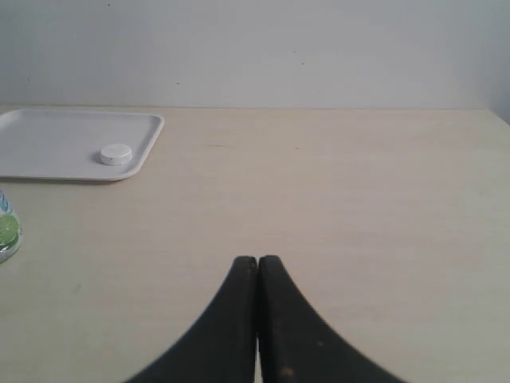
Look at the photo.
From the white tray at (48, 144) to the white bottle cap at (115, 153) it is 12 centimeters.
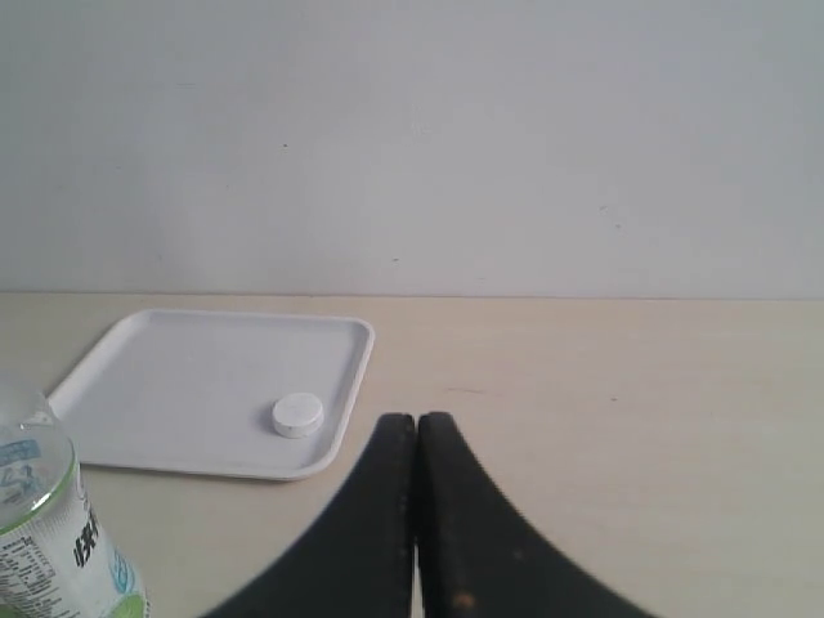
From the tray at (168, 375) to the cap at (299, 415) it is 15 centimeters.
